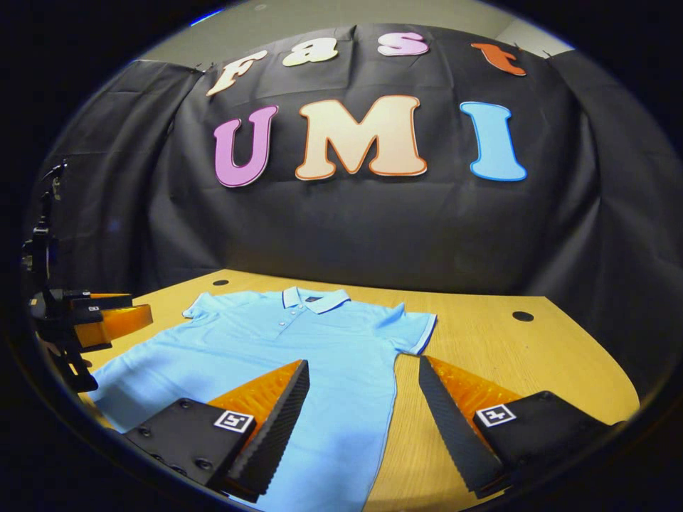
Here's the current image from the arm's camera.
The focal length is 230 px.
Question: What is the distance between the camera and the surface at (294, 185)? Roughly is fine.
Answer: I'd estimate 25 inches.

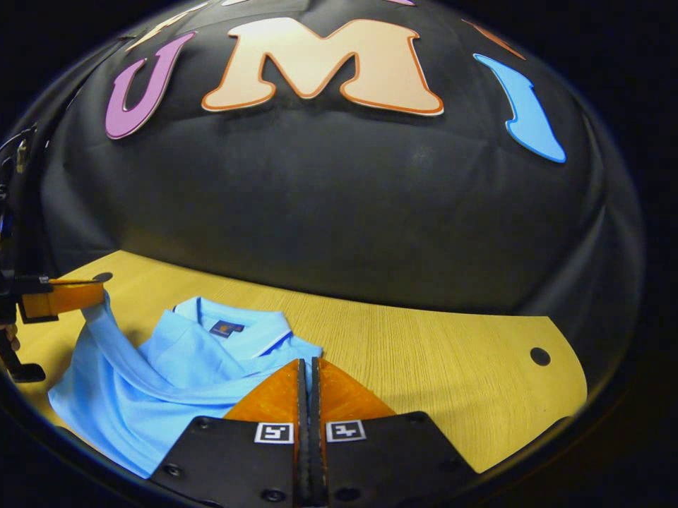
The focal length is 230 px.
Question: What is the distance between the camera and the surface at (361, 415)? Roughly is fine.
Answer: I'd estimate 3 inches.

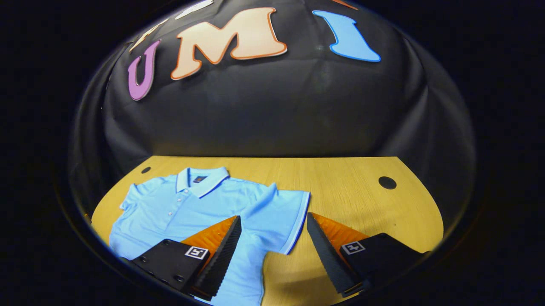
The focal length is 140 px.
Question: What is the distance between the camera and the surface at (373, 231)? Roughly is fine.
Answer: I'd estimate 6 inches.

